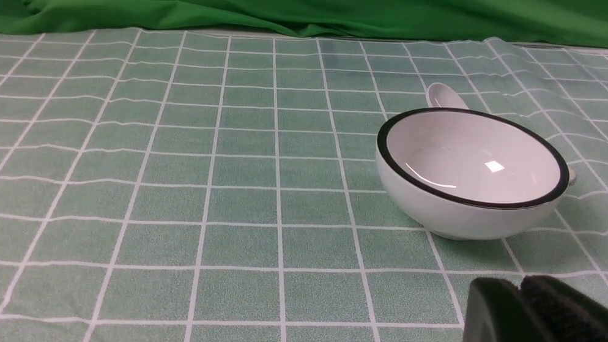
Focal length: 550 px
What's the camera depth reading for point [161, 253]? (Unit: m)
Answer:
0.32 m
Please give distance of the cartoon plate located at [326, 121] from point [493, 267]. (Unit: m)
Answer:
No cartoon plate in this image
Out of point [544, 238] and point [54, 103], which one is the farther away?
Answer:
Point [54, 103]
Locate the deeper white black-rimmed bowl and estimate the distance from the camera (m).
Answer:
[471, 174], 0.37 m
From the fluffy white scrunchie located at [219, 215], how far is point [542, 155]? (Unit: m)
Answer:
Not visible
